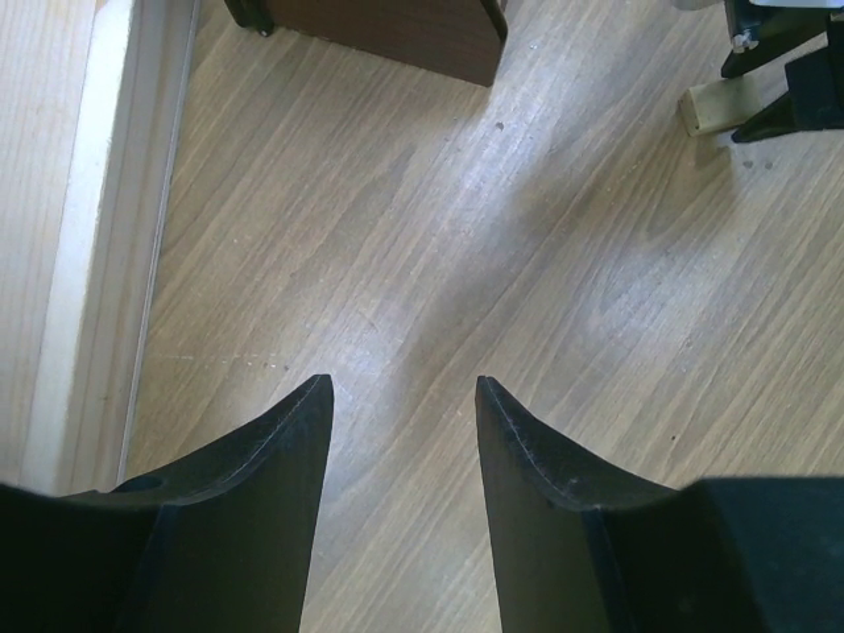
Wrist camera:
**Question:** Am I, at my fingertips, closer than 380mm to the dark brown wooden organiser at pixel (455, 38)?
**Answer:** yes

